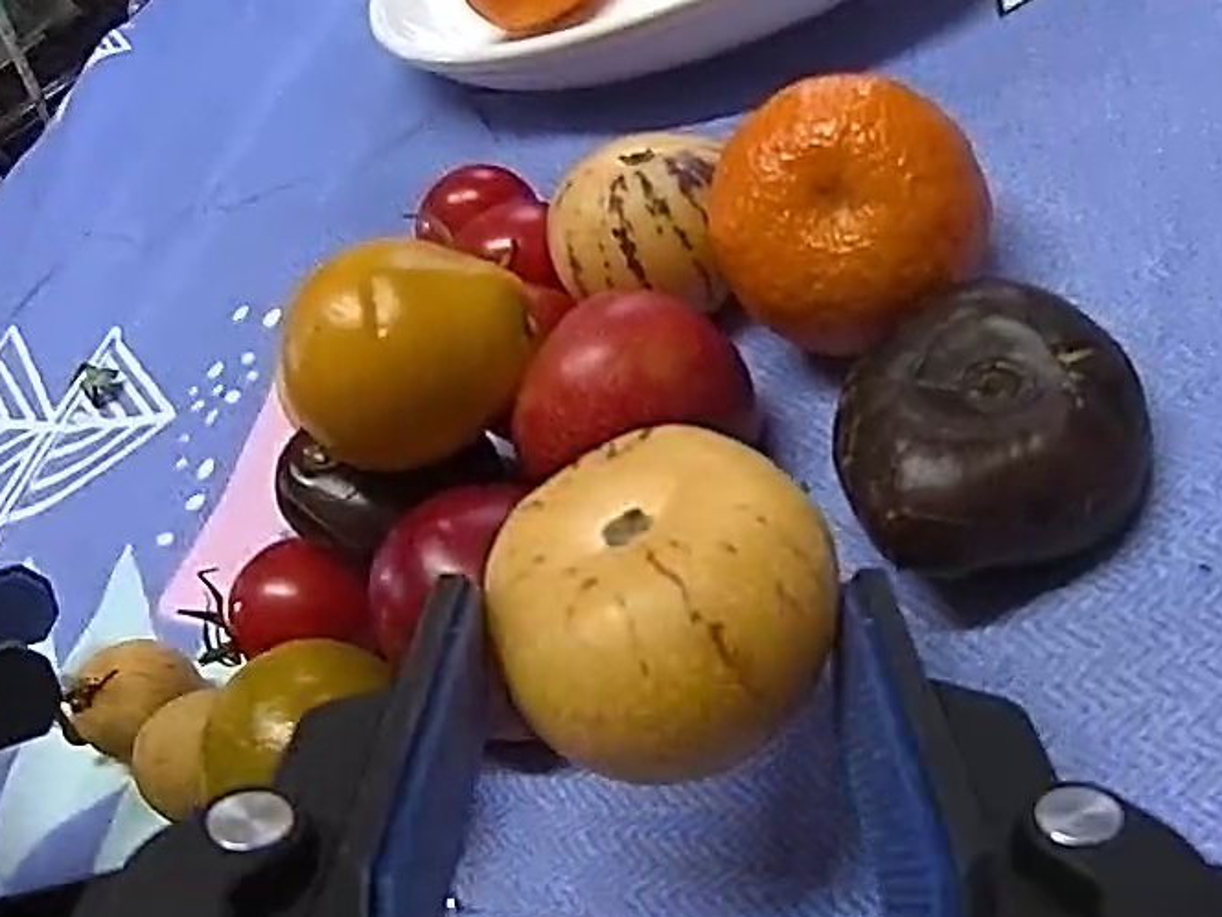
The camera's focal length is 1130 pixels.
gripper aperture needed for the dark purple-brown fruit near (994, 433) in millimetres? Answer in JSON.
Answer:
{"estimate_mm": 44}
What gripper opening do I need for the pale yellow round fruit near (657, 591) in millimetres? Answer in JSON.
Answer:
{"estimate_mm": 36}
From where this photo was taken, how far away is the speckled yellow fruit near (126, 682) in millimetres? Answer in JSON.
Answer:
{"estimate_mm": 197}
Which is at less depth: the dark purple-brown fruit near (994, 433) or the pale yellow round fruit near (657, 591)? Answer in JSON.
Answer:
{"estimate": "pale yellow round fruit"}
